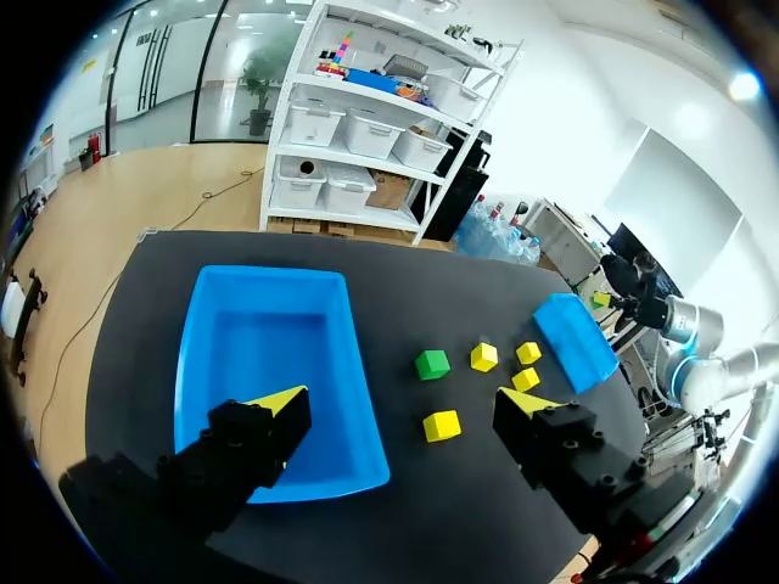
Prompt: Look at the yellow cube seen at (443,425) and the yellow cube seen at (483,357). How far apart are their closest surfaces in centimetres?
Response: ~10.5 cm

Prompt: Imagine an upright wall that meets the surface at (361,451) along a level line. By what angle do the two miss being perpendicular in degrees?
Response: ~86°

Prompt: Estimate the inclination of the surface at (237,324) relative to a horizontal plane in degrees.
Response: ~1°

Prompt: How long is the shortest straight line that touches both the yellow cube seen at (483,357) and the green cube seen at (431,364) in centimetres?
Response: ~6.5 cm

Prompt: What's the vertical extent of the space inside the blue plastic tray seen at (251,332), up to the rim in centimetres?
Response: ~6.7 cm

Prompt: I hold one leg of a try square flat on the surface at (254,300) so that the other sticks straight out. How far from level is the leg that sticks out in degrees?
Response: ~3°

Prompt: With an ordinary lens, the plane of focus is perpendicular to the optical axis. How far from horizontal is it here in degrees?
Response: ~48°

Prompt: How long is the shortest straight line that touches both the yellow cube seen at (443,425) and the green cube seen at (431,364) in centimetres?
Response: ~5.2 cm

